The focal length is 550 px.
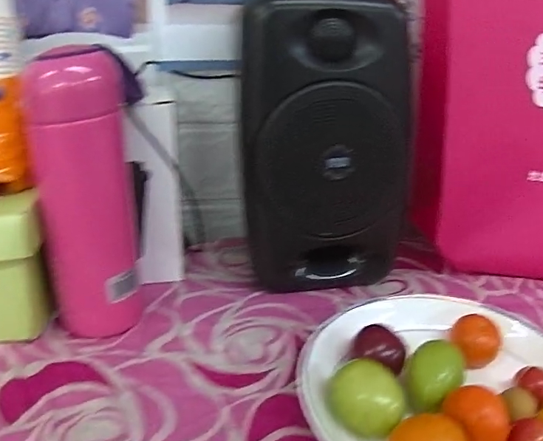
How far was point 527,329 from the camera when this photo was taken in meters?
0.36

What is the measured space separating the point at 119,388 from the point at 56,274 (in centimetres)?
9.5

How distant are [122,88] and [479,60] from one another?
259mm

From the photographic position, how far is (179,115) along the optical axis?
0.48m

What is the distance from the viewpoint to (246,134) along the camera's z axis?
377mm

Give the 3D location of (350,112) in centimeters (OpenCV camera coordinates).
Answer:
(5.4, -7.6, 37.4)

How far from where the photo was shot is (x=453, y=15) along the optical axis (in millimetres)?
375

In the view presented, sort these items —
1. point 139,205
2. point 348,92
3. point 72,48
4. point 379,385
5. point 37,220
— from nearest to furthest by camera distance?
1. point 379,385
2. point 72,48
3. point 37,220
4. point 348,92
5. point 139,205

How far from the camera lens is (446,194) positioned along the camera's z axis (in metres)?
0.41

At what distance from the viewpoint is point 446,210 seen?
1.371 feet

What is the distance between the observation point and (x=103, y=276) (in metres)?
0.35

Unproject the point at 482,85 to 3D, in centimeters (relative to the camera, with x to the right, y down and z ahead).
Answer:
(16.0, -11.0, 39.5)

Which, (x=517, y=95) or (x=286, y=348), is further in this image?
(x=517, y=95)

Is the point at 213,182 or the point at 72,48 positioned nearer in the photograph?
the point at 72,48

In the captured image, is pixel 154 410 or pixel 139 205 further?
pixel 139 205

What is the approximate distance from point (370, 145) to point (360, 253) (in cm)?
9.1

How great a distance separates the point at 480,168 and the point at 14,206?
341mm

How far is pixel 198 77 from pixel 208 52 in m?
0.03

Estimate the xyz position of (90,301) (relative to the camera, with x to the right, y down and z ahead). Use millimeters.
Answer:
(-121, 51, 352)

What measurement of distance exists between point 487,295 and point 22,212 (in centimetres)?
35.7

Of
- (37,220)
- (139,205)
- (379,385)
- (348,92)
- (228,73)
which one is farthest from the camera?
(228,73)

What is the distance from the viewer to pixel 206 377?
0.33m

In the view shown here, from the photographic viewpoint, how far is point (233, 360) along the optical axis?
0.34m
